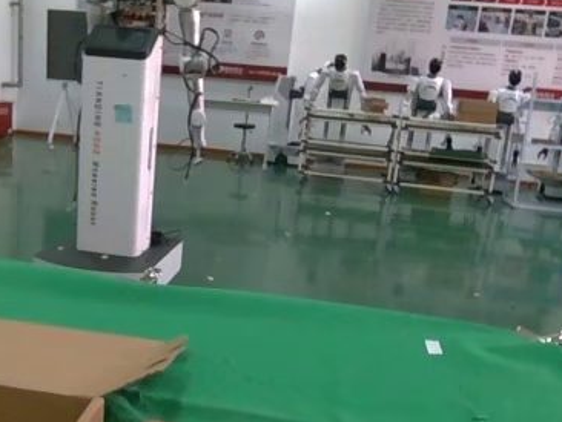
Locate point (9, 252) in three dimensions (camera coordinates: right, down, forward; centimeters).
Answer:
(-157.0, 23.7, 333.7)

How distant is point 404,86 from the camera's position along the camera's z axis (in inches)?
254.03

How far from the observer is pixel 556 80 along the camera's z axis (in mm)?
6366

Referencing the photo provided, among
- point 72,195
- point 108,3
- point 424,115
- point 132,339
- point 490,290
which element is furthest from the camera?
point 424,115

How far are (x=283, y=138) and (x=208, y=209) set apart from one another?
1.988 metres

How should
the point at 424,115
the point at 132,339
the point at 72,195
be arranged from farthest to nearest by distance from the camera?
the point at 424,115, the point at 72,195, the point at 132,339

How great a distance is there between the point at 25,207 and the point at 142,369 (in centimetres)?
416.1

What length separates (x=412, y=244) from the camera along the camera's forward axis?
13.957 ft

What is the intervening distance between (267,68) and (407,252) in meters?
3.171

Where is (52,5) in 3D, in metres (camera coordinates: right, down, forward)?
(-2.540, -2.294, 6.614)

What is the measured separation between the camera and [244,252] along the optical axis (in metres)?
3.719

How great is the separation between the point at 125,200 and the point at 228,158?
161.16 inches

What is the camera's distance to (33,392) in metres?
0.433

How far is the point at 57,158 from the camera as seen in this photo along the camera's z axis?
20.069 ft

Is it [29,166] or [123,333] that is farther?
[29,166]

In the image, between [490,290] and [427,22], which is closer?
[490,290]

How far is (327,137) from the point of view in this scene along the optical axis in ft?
19.922

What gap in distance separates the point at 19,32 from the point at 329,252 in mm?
4959

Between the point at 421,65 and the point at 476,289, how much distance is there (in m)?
3.503

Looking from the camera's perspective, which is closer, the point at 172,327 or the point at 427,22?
the point at 172,327

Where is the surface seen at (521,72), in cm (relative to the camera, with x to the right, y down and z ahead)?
(237.5, -136.6, 636.3)

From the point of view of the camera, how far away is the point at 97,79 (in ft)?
8.012

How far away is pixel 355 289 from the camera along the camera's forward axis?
10.867 ft
